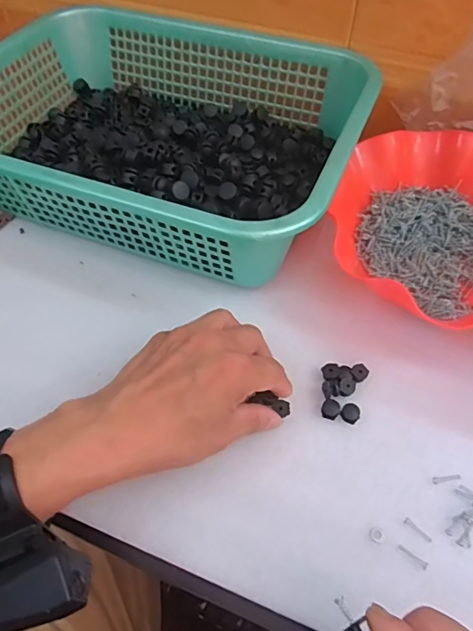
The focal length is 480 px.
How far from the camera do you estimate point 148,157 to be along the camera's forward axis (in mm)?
437

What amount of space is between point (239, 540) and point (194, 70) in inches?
19.84

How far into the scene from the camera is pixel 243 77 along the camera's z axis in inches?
21.43

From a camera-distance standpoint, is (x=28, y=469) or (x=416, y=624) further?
(x=28, y=469)

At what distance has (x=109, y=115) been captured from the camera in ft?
1.85

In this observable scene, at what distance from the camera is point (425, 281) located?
425 millimetres

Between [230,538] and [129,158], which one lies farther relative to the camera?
[129,158]

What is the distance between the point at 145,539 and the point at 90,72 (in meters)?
0.54

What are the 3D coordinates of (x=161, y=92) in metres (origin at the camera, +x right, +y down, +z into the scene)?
(-0.092, -0.275, 0.595)

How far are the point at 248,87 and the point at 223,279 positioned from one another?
26.4 cm

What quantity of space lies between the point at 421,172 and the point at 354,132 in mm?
109

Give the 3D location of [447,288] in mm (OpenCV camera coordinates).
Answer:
(185, -24, 423)

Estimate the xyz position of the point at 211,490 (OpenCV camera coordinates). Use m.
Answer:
(-0.017, 0.120, 0.331)

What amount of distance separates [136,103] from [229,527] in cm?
48.0

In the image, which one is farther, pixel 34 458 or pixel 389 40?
pixel 389 40

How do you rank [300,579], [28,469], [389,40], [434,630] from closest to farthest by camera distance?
[434,630], [28,469], [300,579], [389,40]

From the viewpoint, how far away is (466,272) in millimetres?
434

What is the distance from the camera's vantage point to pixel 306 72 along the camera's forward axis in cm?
51.6

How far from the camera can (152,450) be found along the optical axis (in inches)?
10.81

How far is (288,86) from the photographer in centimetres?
53.2

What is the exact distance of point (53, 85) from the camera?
0.57 meters

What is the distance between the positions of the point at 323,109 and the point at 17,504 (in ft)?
1.56

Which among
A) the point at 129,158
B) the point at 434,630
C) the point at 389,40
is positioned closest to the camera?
the point at 434,630
